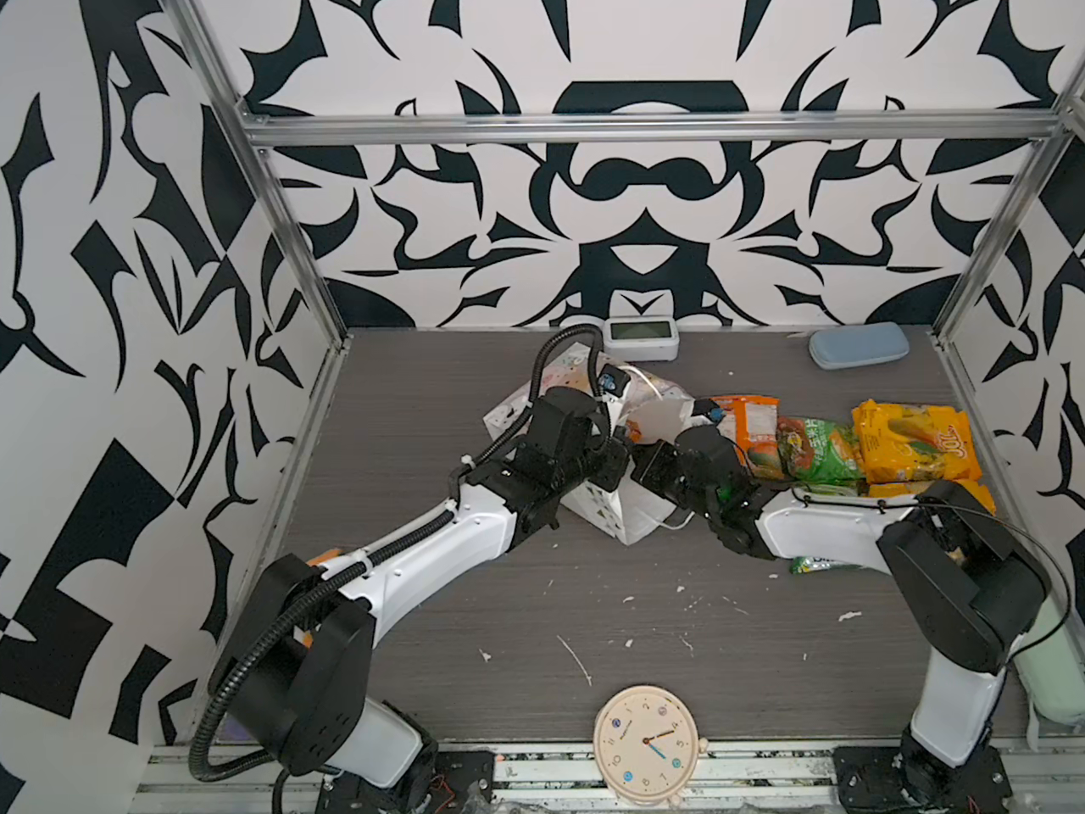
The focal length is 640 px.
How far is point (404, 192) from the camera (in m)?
1.05
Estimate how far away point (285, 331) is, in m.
1.11
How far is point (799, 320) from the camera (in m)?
1.27
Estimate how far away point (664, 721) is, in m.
0.78
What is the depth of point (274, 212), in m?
1.04
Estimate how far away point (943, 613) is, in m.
0.50
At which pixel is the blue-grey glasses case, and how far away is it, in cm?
(831, 348), 117.5 cm
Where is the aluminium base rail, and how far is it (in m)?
(1075, 805), 0.738 m
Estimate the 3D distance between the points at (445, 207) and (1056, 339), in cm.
99.0
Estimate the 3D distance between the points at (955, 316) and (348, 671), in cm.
119.3
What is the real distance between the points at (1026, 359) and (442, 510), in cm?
97.0
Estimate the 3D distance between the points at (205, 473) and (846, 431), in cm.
97.0
